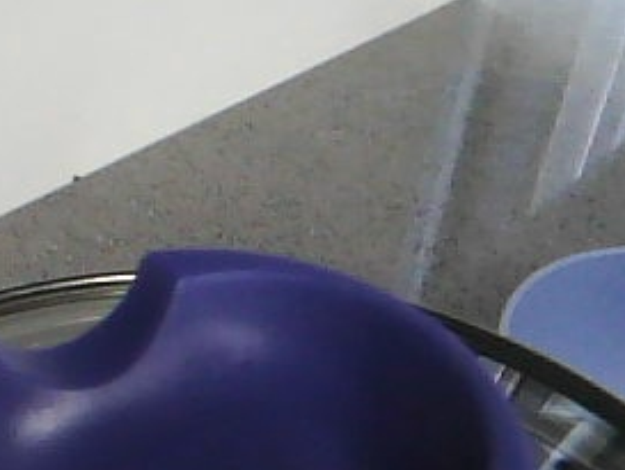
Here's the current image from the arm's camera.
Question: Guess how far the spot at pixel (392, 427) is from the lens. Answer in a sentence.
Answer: Judging by eye, the spot at pixel (392, 427) is 10.8 centimeters from the camera.

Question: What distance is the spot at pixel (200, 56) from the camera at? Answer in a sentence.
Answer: The picture puts the spot at pixel (200, 56) at a depth of 54.0 centimeters.

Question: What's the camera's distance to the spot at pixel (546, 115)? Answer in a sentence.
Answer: From the viewpoint of this photo, the spot at pixel (546, 115) is 62.3 centimeters away.

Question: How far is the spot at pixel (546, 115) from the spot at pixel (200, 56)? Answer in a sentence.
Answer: The distance from the spot at pixel (546, 115) to the spot at pixel (200, 56) is 19.9 centimeters.

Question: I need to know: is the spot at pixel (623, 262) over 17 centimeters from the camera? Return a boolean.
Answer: True

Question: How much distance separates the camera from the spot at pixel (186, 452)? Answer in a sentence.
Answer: The spot at pixel (186, 452) has a depth from the camera of 10.7 centimeters.

